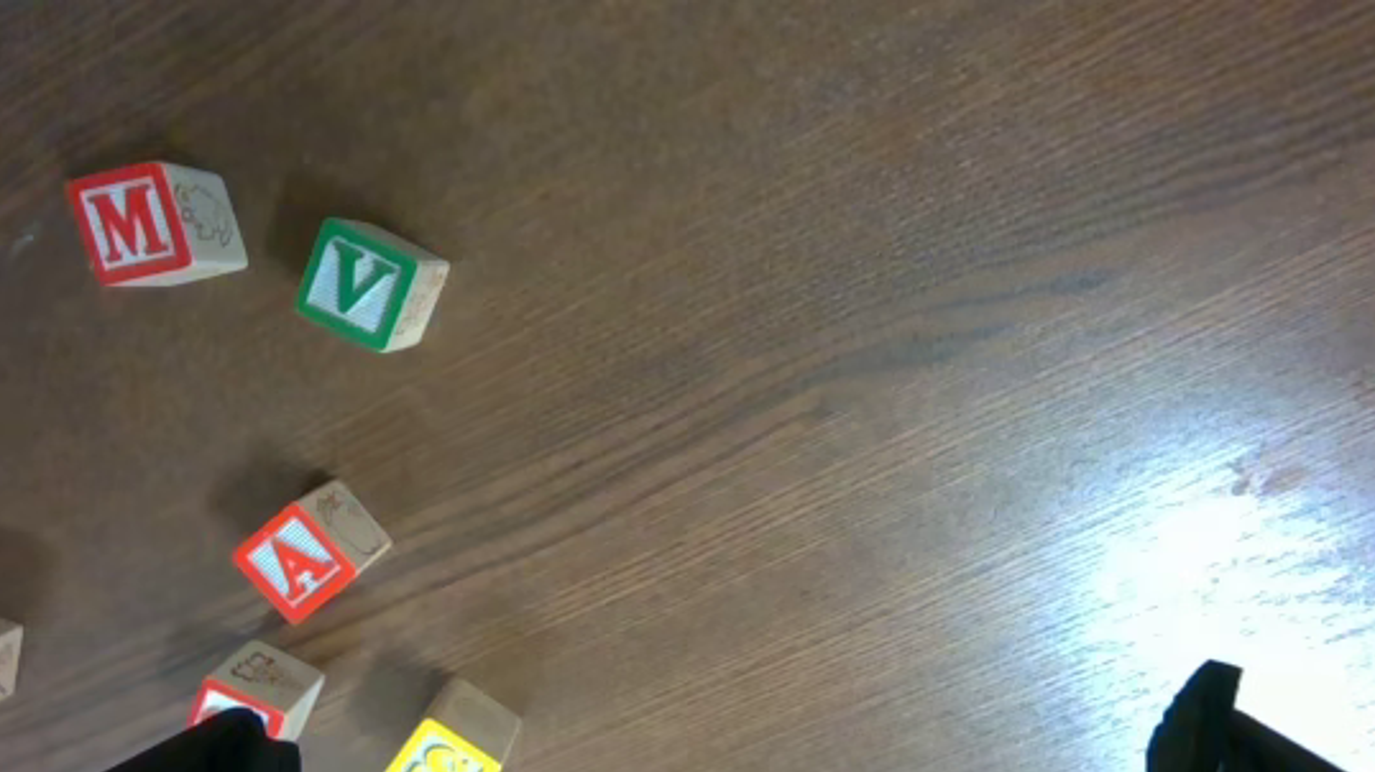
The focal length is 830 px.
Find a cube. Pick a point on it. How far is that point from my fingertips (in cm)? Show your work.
Where the fingertips would meet: pixel (678, 763), depth ≈ 9.5 cm
Cube: pixel (157, 221), depth ≈ 23.7 cm
Ahead = object depth - fingertip depth = 23.7 - 9.5 = 14.2 cm
Right of the fingertips ≈ -15.1 cm
Down from the fingertips ≈ -10.3 cm
Straight-line distance = sqrt(ahead^2 + right^2 + down^2) = sqrt(14.2^2 + (-15.1)^2 + (-10.3)^2) = 23.1 cm
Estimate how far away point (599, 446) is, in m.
0.28
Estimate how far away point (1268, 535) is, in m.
0.28
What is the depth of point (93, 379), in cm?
28.0
